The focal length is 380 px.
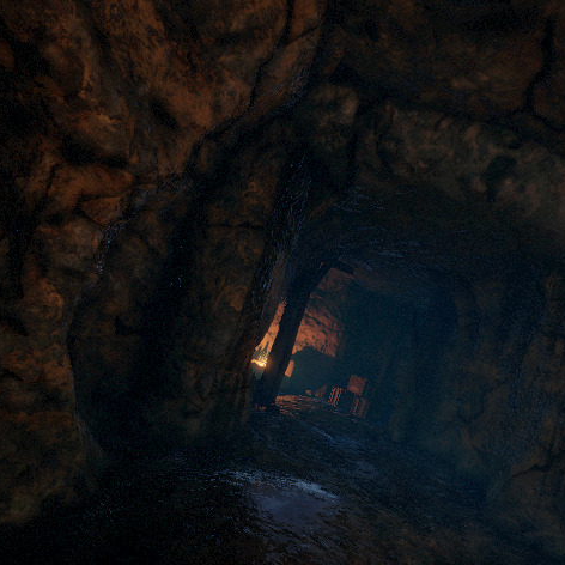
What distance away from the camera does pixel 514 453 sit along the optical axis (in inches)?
256

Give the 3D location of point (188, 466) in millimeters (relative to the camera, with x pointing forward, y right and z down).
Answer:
(4235, -1059, 2098)

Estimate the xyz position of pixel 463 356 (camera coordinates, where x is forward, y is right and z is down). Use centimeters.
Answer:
(918, 453, 185)

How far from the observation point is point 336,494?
4417 millimetres

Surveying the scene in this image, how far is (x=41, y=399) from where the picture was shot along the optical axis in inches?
114

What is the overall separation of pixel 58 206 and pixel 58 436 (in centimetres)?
174

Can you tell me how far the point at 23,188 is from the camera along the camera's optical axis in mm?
3037

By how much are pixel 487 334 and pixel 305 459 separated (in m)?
5.20

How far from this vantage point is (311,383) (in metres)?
14.1

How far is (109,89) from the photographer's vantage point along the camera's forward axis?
3.06 metres

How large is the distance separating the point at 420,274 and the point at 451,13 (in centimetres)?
724

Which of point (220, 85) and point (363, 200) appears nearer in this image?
point (220, 85)

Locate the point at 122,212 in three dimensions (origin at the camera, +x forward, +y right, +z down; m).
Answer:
(3.56, -1.41, -0.60)

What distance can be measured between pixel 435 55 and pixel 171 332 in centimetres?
444

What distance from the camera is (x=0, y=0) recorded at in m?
2.56

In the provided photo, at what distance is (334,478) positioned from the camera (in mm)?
5165

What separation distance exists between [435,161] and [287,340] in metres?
5.66

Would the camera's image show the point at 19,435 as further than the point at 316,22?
No

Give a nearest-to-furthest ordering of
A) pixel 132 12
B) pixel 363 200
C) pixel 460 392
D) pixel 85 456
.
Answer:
pixel 85 456
pixel 132 12
pixel 363 200
pixel 460 392

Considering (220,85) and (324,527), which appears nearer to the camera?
(324,527)

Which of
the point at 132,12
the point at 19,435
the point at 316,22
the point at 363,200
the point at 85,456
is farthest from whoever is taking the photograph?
the point at 363,200

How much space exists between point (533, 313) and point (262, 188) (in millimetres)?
5849

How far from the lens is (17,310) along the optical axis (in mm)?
2910
